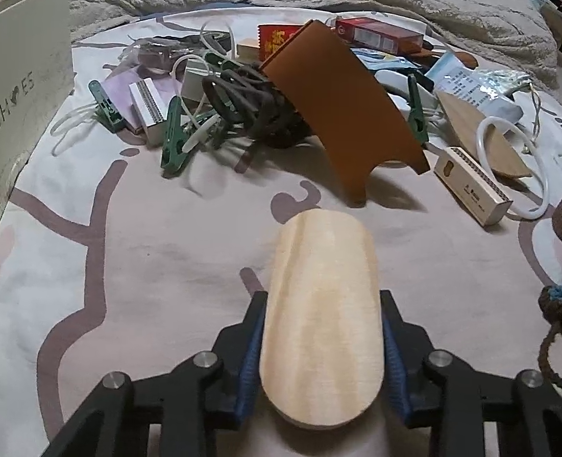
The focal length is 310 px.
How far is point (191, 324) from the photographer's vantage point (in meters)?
0.120

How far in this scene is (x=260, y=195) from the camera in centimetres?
17.1

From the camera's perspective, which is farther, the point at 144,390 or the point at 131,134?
the point at 131,134

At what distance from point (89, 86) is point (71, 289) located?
175 millimetres

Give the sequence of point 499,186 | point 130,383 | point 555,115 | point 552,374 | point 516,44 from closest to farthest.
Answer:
1. point 130,383
2. point 552,374
3. point 499,186
4. point 555,115
5. point 516,44

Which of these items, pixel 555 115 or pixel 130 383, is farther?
pixel 555 115

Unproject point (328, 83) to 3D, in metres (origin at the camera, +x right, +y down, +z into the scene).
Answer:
(0.023, -0.075, 0.149)

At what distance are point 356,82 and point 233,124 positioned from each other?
0.326ft

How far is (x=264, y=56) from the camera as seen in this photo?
9.42 inches

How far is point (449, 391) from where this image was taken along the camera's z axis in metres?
0.060

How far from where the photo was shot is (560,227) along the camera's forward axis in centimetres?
15.2

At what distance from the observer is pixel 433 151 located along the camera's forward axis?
0.206m

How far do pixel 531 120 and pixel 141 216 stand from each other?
15.78 inches

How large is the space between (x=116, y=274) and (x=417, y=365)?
0.128 meters

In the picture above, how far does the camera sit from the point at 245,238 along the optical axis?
150 mm

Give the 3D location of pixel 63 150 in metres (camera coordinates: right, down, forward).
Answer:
(-0.160, -0.054, 0.183)

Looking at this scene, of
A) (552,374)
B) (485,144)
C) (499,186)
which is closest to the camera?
(552,374)

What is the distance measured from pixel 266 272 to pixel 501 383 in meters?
0.102

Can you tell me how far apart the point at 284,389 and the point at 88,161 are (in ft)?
0.608

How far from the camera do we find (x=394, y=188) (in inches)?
6.87

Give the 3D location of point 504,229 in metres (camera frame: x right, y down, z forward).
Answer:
(0.136, 0.001, 0.157)

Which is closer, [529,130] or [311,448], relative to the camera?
[311,448]

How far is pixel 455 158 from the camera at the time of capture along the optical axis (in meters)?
0.170
